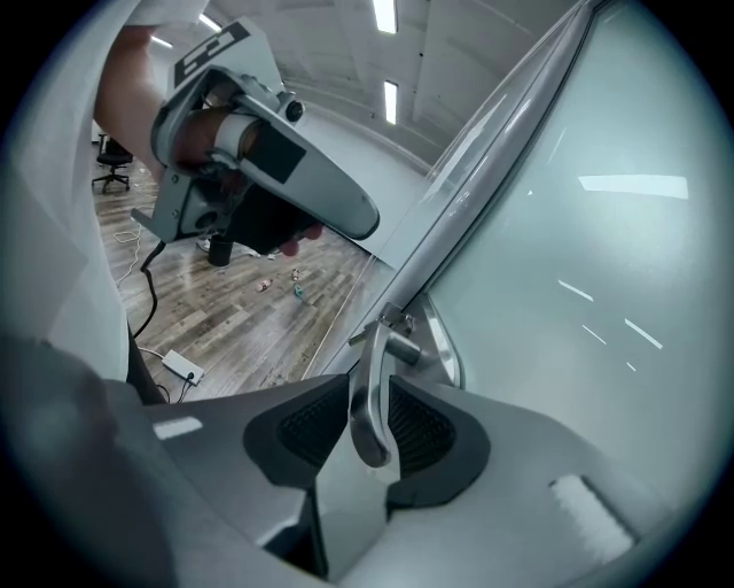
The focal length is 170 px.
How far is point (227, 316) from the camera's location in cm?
103.1

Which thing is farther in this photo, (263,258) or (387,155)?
(387,155)

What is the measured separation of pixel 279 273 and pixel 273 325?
0.769 metres

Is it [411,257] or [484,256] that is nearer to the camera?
[484,256]

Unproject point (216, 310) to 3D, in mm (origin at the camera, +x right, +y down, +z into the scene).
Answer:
(-1114, 151, 996)

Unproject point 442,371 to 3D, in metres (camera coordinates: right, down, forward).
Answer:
(0.064, 0.073, 0.139)

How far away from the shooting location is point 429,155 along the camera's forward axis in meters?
2.989

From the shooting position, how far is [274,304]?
1.413 meters

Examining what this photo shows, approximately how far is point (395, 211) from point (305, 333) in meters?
3.320

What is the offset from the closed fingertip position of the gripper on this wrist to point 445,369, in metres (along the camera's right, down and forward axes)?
(0.075, 0.019, 0.033)

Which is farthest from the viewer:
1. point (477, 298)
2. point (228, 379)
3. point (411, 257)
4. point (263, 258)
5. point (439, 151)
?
point (439, 151)

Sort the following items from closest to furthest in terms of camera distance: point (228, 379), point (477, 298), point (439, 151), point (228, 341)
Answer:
point (477, 298) < point (228, 379) < point (228, 341) < point (439, 151)

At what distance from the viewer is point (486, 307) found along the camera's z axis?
0.488ft

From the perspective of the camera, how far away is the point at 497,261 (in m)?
0.161

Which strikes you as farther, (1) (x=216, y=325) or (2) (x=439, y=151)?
(2) (x=439, y=151)

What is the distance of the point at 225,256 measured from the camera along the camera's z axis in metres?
1.278

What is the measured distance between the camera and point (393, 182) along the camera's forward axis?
3.422 metres

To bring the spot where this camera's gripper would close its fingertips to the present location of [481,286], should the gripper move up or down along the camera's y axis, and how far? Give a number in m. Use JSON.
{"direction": "up", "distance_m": 0.057}

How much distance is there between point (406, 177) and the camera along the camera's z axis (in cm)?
335.4

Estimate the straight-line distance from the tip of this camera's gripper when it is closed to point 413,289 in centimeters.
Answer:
18.1

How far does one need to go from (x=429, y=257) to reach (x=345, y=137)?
445.8 centimetres

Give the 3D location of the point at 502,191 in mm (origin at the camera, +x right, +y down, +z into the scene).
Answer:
(185, -138, 186)

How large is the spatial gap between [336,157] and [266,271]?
328.9 centimetres

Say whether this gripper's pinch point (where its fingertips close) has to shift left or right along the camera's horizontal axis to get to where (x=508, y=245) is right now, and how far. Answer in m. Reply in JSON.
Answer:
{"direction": "right", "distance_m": 0.155}

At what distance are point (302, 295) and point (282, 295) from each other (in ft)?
0.741

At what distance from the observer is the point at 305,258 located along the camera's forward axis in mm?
2457

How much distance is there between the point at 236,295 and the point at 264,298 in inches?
9.46
